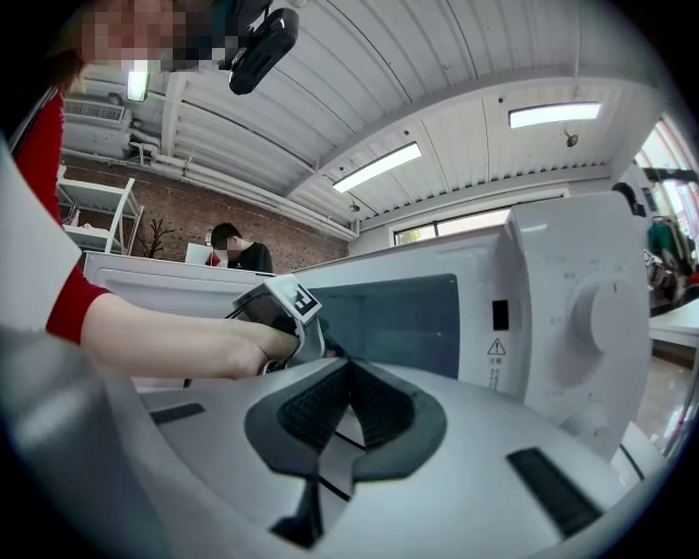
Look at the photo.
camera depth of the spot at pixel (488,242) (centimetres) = 9
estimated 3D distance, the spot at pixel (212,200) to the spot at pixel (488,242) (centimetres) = 274
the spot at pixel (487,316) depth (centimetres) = 9
